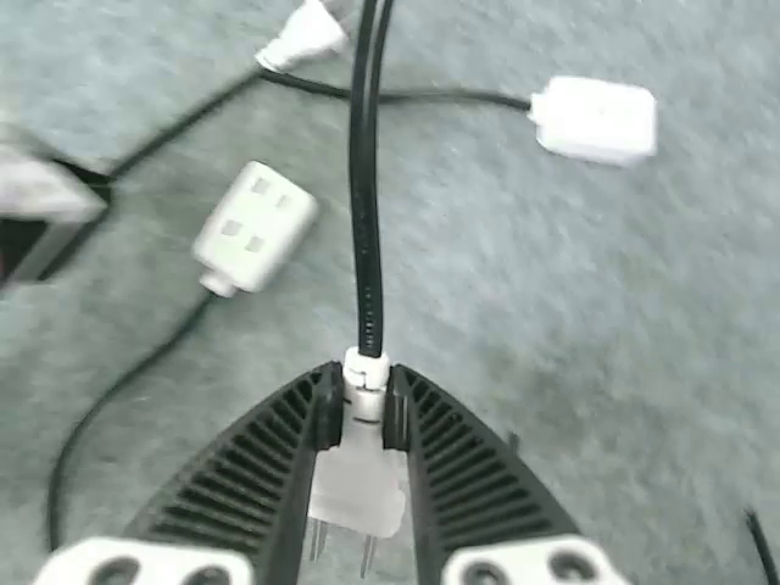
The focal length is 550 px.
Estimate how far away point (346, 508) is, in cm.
13.2
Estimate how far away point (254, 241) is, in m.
0.23
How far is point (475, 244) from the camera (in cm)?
25.9
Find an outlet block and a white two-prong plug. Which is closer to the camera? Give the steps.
Outlet block: pixel (254, 228), depth ~ 23.0 cm
White two-prong plug: pixel (354, 488), depth ~ 13.0 cm
Comparison: 13.0 < 23.0
Closer to the camera: white two-prong plug
